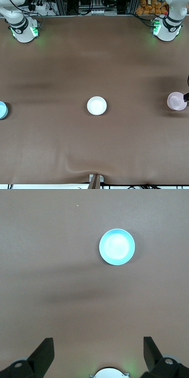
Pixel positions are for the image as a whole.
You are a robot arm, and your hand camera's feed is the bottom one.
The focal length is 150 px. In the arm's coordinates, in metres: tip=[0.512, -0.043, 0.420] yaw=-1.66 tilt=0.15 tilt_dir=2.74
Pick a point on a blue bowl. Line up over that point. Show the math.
Blue bowl: at (117, 246)
Spot straight below the gripper: (110, 270)
Gap right in the picture ~ 0.028 m
Gap up in the picture ~ 0.088 m
Picture right, in the arm's axes = (cos(yaw), sin(yaw)) = (cos(-1.66), sin(-1.66)) = (-0.089, -0.996)
Picture up, in the arm's axes = (-sin(yaw), cos(yaw)) = (0.996, -0.089)
Move = gap right * picture right + gap up * picture up = 0.028 * (-0.089, -0.996) + 0.088 * (0.996, -0.089) = (0.085, -0.036) m
Goal = tip + move = (0.512, -0.043) + (0.085, -0.036) = (0.597, -0.079) m
Length of the move = sqrt(0.085**2 + (-0.036)**2) = 0.092 m
Lined up before the move (within 0.02 m)? 0.092 >= 0.02, so no
